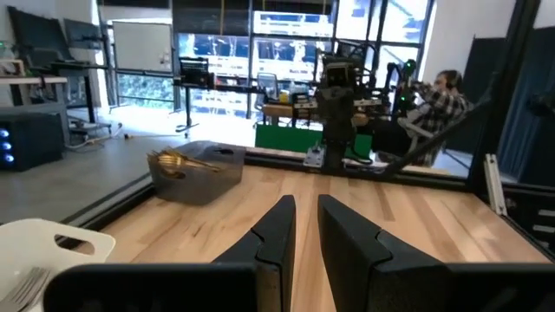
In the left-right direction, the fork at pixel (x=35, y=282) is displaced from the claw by 28.7 cm left.
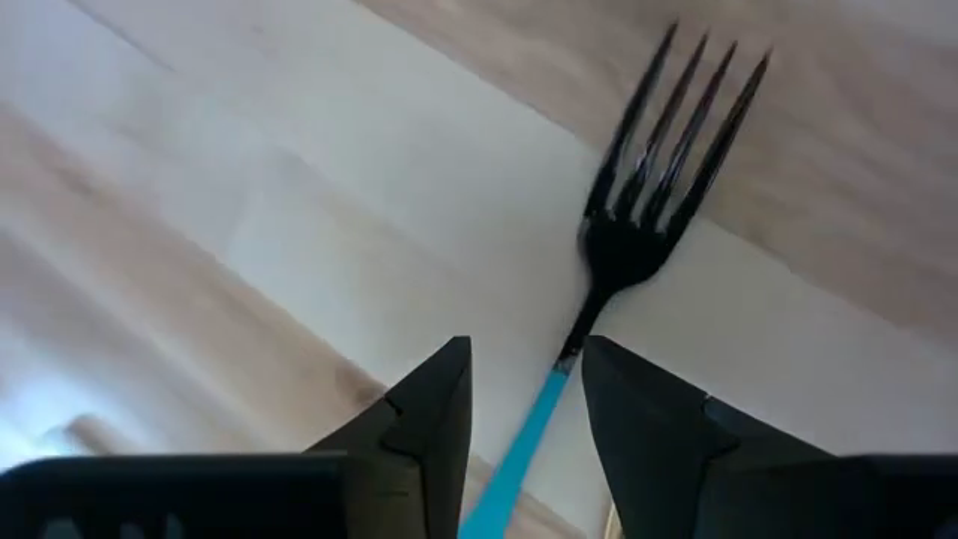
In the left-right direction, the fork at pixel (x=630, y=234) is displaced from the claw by 2.5 cm right.
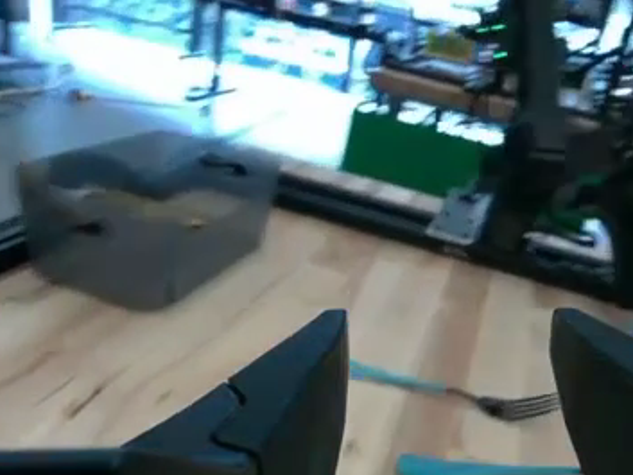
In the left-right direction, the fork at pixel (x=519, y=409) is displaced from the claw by 7.5 cm right.
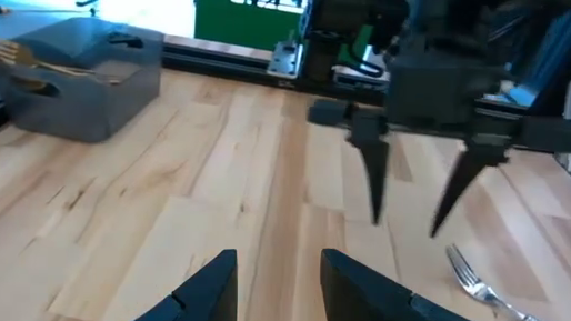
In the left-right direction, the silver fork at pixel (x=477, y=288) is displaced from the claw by 18.6 cm right.
